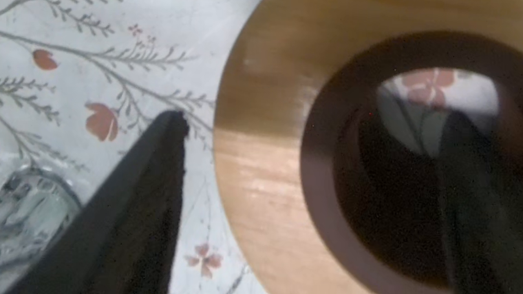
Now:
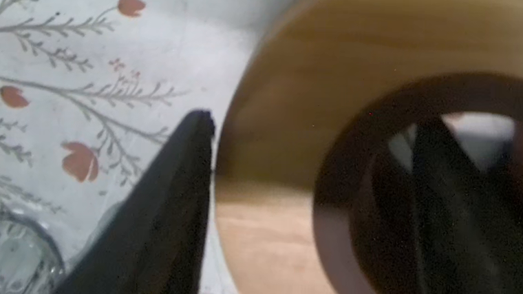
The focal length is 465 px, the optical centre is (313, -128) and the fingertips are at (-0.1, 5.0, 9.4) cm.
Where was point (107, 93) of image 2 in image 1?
[126, 57]
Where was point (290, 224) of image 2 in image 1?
[280, 164]
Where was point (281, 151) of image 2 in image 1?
[274, 98]
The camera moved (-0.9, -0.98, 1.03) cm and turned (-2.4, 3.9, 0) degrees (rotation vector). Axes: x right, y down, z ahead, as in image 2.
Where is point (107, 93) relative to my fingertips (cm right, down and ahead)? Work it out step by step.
Same point in image 1: (126, 57)
Lens distortion: small
Without the rotation = (126, 57) rotated by (2.4, -3.9, 0) degrees = (91, 40)
Parallax in y = 40 - 93 = -53 px
Pixels from centre = 40 - (-128) = 168 px
Depth = (focal length * move down - pixels from centre * move ahead) / parallax = (465 * (-0.98) - 168 * 1.03) / (-53) = (-455.7 - 173.04) / (-53) = -628.74 / (-53) = 11.9 cm
Right of the camera ~ -5.3 cm
Down from the camera ~ 5.3 cm
Offset = (right, down, depth) - fingertips = (-5.3, 5.3, 11.9) - (-0.1, 5.0, 9.4) = (-5.2, 0.3, 2.5) cm
Between the fingers? no
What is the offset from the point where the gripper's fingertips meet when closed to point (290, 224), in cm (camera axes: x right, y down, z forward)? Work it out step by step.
Same point in image 1: (280, 164)
Lens distortion: small
Without the rotation = (280, 164) rotated by (2.4, -3.9, 0) degrees = (249, 139)
Parallax in y = 139 - 224 = -85 px
Pixels from centre = 139 - (-128) = 267 px
Depth = (focal length * move down - pixels from centre * move ahead) / parallax = (465 * (-0.98) - 267 * 1.03) / (-85) = (-455.7 - 275.01) / (-85) = -730.71 / (-85) = 8.6 cm
Right of the camera ~ -0.4 cm
Down from the camera ~ 6.1 cm
Offset = (right, down, depth) - fingertips = (-0.4, 6.1, 8.6) - (-0.1, 5.0, 9.4) = (-0.3, 1.1, -0.8) cm
Between the fingers? yes
